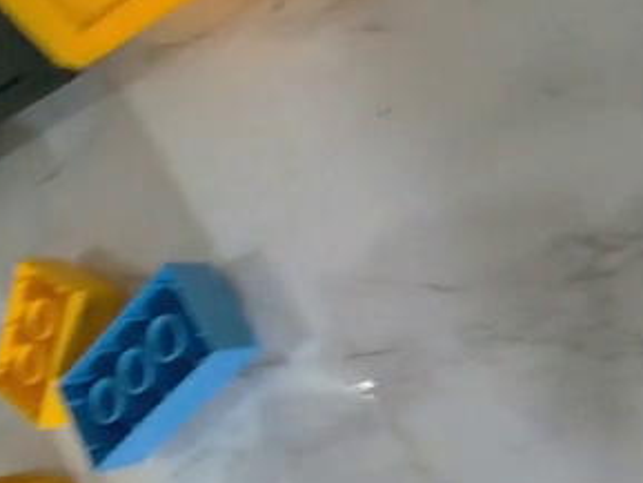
| point [319, 261] distance from lens (millimetres) | 244 |
| point [259, 341] distance from lens (millimetres) | 253 |
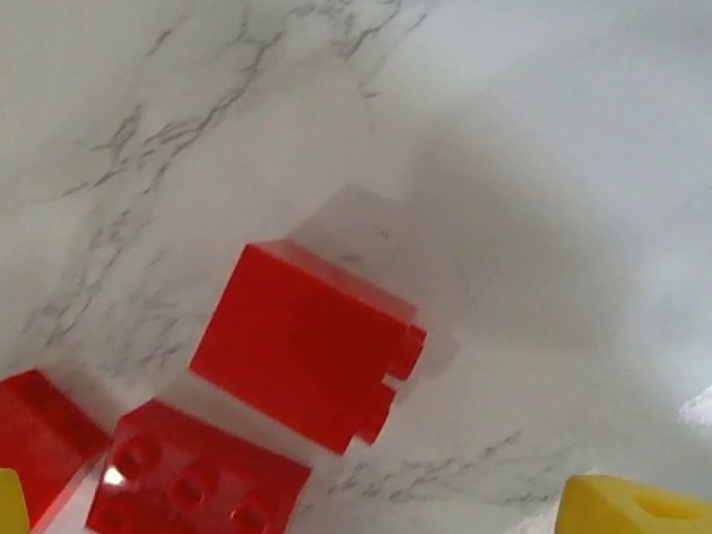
| point [579, 21] distance from lens (millimetres) | 161 |
| point [7, 419] distance from lens (millimetres) | 172 |
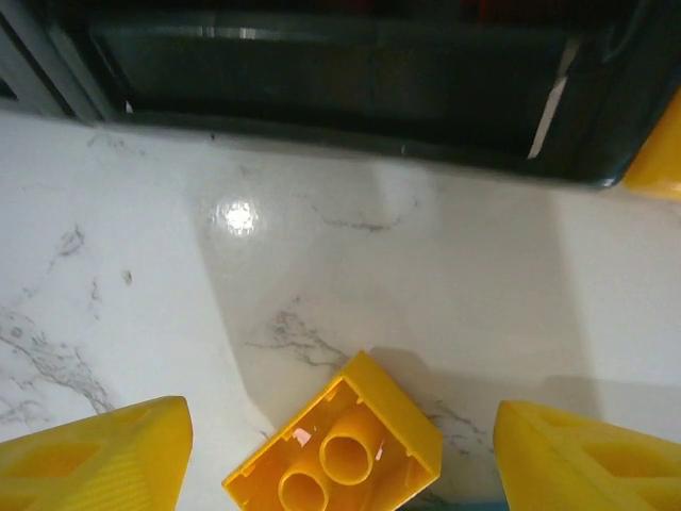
| point [588, 298] distance from lens (millimetres) | 103 |
| point [503, 245] distance from lens (millimetres) | 107 |
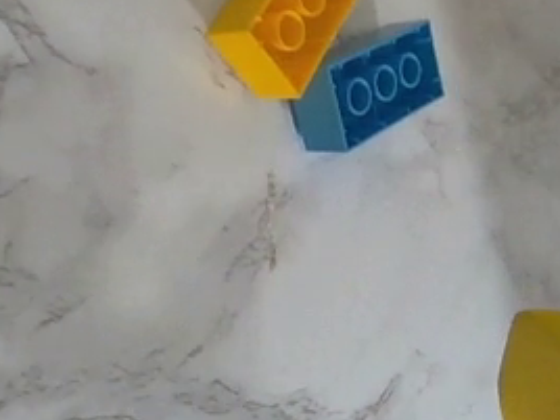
| point [425, 84] distance from lens (millimetres) | 319 |
| point [291, 161] distance from lens (millimetres) | 299 |
